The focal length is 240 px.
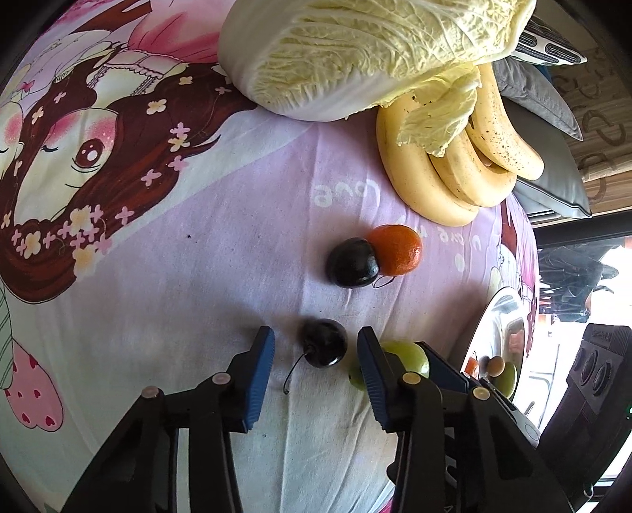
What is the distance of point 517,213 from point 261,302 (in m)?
0.481

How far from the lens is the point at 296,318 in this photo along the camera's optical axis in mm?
131

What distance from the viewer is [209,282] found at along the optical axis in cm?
11.2

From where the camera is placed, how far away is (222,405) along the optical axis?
6.7cm

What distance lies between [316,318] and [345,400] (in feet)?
0.200

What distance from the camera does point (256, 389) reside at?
0.081m

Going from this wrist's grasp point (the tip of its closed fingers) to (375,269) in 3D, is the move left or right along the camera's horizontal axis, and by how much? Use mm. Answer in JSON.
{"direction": "right", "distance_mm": 35}

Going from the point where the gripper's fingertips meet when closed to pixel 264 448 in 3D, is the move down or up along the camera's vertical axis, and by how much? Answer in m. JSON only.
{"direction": "down", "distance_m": 0.071}

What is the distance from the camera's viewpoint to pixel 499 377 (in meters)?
0.238

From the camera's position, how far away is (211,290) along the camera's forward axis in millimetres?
112

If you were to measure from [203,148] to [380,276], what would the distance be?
137 mm

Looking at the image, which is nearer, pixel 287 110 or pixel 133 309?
pixel 133 309

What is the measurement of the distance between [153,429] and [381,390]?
80 millimetres

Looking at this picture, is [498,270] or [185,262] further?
[498,270]

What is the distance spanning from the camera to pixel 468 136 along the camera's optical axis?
0.435 ft

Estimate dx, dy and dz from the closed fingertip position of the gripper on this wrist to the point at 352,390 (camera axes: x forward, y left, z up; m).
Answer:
(0.015, -0.025, -0.045)

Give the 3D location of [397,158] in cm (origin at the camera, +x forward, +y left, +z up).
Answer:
(14.3, -5.5, 7.5)

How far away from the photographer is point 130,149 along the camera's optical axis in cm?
9.3

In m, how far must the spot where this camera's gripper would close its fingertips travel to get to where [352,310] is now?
0.032

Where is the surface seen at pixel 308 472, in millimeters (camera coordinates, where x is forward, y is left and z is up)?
(124, 5, -137)

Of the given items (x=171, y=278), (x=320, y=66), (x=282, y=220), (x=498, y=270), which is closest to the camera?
(x=320, y=66)

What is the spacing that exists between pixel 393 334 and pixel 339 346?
57mm

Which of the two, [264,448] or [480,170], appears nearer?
[264,448]

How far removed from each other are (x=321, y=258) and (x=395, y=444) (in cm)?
16.8

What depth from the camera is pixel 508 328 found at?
9.90 inches

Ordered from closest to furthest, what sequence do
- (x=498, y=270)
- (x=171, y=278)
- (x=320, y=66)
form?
(x=320, y=66)
(x=171, y=278)
(x=498, y=270)

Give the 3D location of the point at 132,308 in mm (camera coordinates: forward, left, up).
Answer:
(93, 89, -18)
